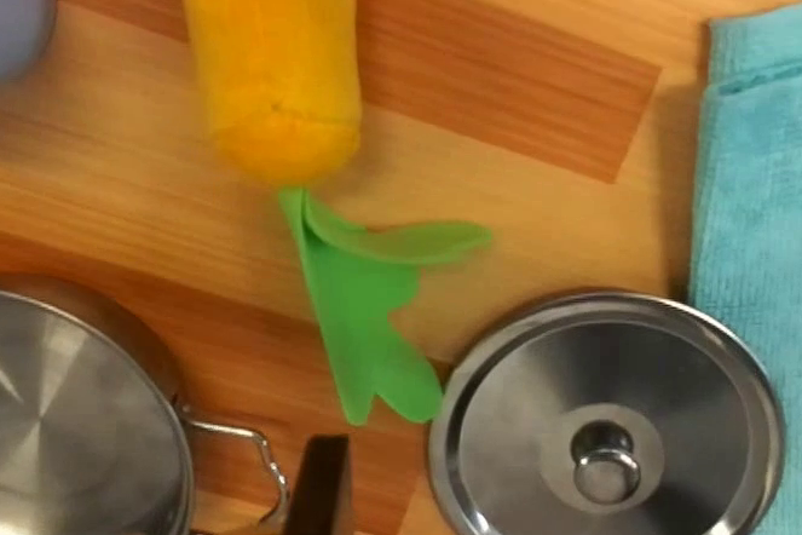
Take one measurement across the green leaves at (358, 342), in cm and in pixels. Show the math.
Actual span ≈ 4.6 cm
Opposite edges: (344, 412), (381, 233)
Span in pixels = √((381 − 344)² + (412 − 233)²) = 183 px
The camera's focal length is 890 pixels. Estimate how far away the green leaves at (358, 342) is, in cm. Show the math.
Depth = focal length × actual span ÷ span in pixels = 890 × 4.6 ÷ 183 = 22.4 cm
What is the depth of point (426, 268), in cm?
23.6
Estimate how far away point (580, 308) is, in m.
0.24
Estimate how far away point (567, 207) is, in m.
0.23
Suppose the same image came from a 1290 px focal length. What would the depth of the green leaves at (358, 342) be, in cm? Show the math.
Depth = focal length × actual span ÷ span in pixels = 1290 × 4.6 ÷ 183 = 32.4 cm
